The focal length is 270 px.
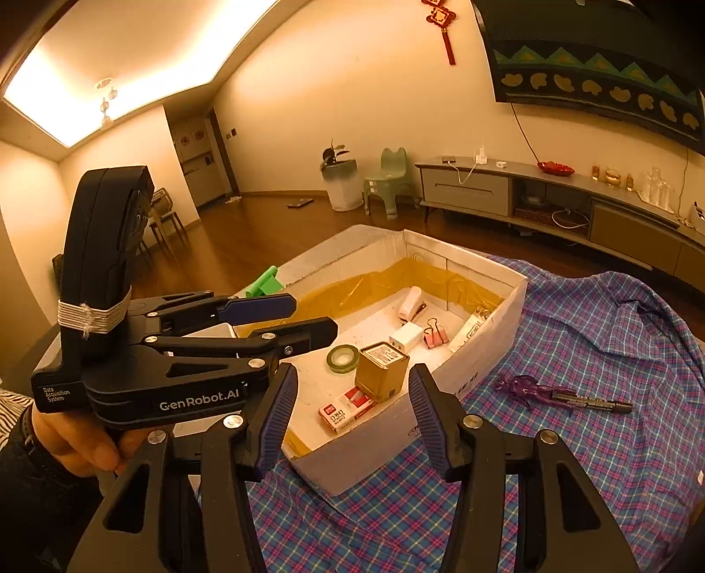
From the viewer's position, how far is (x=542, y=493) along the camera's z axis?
0.041 meters

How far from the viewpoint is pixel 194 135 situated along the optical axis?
4177 millimetres

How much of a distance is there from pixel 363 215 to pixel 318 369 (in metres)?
2.054

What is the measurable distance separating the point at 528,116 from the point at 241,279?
7.237ft

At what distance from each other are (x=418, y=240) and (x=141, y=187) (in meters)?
0.380

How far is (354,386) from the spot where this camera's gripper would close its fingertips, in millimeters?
220

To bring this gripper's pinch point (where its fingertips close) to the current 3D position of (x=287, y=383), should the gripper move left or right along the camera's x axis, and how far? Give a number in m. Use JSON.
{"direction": "left", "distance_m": 0.027}

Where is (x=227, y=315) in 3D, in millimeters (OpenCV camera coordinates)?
(-87, 11, 175)

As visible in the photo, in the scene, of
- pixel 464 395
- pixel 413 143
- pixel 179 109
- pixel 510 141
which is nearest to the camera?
pixel 464 395

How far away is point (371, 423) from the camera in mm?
185

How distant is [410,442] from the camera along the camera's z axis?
261mm

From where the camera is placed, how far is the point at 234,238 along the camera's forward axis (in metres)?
2.646

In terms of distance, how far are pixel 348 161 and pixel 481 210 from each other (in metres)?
1.312

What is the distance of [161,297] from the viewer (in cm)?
16.5

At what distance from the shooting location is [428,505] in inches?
8.10

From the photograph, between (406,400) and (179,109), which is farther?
(179,109)

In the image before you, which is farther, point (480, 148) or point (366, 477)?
point (480, 148)

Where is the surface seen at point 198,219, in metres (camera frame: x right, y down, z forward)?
(-2.595, -1.335, 3.909)

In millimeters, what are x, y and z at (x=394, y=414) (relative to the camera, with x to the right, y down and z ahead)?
(32, 90, 196)

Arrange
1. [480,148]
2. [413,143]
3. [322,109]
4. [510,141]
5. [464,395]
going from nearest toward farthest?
[464,395], [510,141], [480,148], [413,143], [322,109]

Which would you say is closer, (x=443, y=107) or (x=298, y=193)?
(x=443, y=107)

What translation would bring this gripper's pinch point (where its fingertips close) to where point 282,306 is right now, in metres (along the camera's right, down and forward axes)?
(-0.054, -0.031, 0.071)

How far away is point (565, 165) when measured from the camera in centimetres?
105.3

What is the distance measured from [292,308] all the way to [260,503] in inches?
9.29

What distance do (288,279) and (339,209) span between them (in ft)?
6.595

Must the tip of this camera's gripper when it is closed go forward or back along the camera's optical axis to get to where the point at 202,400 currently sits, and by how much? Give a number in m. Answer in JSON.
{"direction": "back", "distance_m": 0.042}

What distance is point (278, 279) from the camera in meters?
0.650
